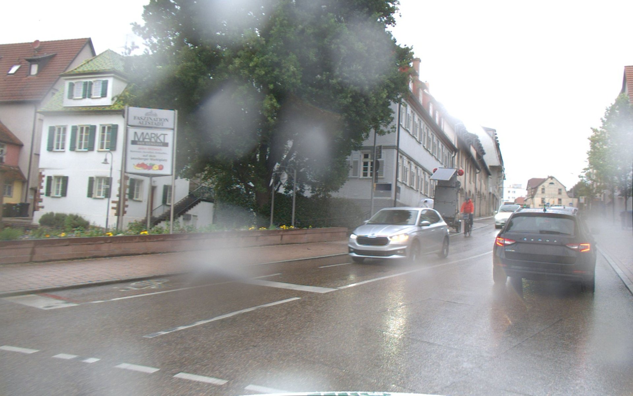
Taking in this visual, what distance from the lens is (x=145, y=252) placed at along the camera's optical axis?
13.6 m

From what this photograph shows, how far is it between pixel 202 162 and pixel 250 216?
2977 mm

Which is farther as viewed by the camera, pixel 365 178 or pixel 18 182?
pixel 18 182

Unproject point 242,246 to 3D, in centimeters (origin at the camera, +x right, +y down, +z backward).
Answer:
(-240, 151, -1622)

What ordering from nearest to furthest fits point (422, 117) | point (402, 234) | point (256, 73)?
point (402, 234) → point (256, 73) → point (422, 117)

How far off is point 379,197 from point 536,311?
1982 centimetres

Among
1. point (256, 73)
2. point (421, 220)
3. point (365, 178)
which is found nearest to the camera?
point (421, 220)

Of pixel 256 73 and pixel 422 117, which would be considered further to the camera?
pixel 422 117

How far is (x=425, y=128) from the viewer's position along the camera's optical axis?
35115 millimetres

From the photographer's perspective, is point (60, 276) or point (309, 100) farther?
point (309, 100)

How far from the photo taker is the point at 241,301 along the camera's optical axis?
801 cm

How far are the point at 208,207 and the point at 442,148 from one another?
18.7 metres

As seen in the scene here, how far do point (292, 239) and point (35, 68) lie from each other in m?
38.3

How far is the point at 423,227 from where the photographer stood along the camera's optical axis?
13.9 m

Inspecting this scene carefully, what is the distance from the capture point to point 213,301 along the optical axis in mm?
8038

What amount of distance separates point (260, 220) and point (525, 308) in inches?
601

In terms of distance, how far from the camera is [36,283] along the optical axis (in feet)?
30.1

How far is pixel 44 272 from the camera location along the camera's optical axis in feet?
33.3

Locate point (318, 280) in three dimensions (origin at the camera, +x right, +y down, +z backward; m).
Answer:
(-0.06, 1.60, -10.38)

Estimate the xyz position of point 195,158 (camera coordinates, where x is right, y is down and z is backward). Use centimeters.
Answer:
(-504, -138, -2137)

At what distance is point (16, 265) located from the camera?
36.3 feet

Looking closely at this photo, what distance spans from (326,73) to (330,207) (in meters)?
6.82

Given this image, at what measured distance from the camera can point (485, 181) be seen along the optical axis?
260 ft
